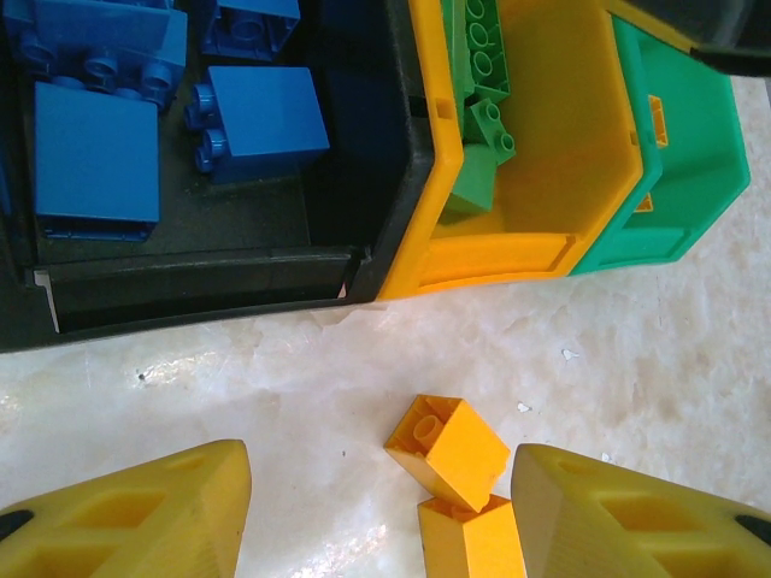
If a curtain were drawn across the photo starting from the right edge, would the orange-yellow container @ (x=574, y=169) be hidden before the centre is? Answer: yes
Does a leftward nudge carry the black container @ (x=103, y=285) toward the centre or away from the centre of the image? Answer: away from the centre
